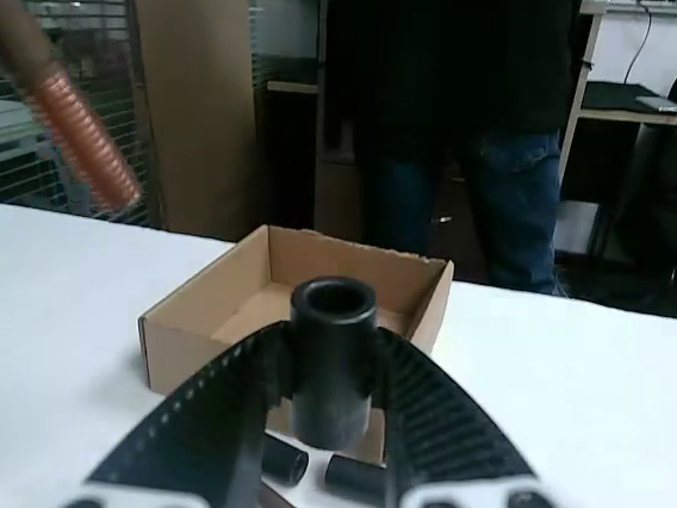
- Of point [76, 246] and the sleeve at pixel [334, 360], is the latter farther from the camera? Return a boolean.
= False
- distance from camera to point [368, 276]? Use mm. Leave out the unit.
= 435
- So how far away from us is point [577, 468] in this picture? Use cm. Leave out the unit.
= 27.9
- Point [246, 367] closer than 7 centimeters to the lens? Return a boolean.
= False
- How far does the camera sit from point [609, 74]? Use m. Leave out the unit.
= 1.997
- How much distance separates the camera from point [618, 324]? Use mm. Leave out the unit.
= 401
